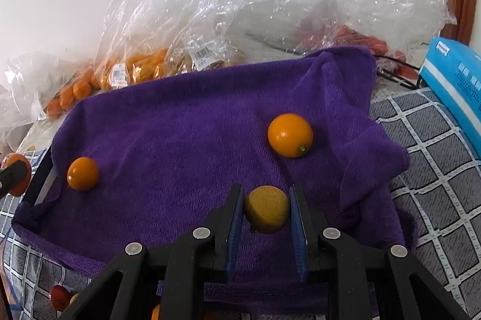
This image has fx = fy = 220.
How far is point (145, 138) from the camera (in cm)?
20.8
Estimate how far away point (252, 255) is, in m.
0.121
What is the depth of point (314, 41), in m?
0.248
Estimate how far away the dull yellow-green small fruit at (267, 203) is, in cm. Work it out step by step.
Real span ≈ 2.4 cm
Edge pixels: (267, 185), (267, 234)
Apparent span = 234 − 185 = 49 px
Distance = focal length × real span / apparent span = 220 × 2.4 / 49 = 10.8 cm
